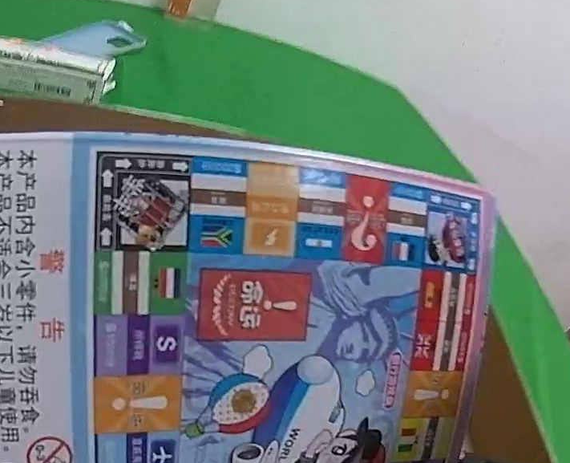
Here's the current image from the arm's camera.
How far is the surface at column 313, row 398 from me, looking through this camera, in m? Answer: I'd say 0.111 m.
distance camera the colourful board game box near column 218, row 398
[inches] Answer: I'd estimate 4.0 in.
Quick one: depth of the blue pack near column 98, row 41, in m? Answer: Approximately 0.570 m.
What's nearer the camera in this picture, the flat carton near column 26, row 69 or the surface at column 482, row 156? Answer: The flat carton near column 26, row 69.
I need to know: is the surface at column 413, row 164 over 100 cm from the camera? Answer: No
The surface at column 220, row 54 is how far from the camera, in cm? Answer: Close to 70.8 cm.
